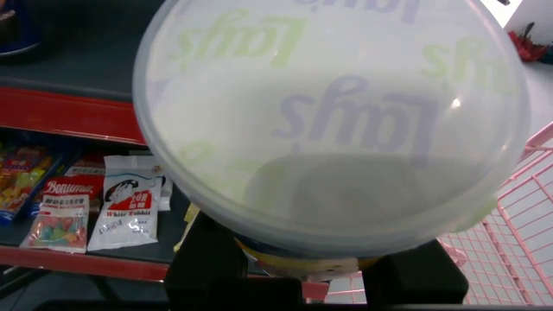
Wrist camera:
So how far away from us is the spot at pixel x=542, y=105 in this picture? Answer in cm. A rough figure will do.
207 centimetres.
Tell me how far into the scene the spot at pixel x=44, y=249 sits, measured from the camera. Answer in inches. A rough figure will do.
23 inches.
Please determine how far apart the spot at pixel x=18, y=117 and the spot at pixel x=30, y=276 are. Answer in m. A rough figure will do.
0.93 metres.
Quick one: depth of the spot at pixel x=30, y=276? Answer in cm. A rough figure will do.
90 centimetres.
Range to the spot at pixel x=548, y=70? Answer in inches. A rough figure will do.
95 inches.
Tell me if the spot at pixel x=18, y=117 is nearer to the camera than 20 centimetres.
No.
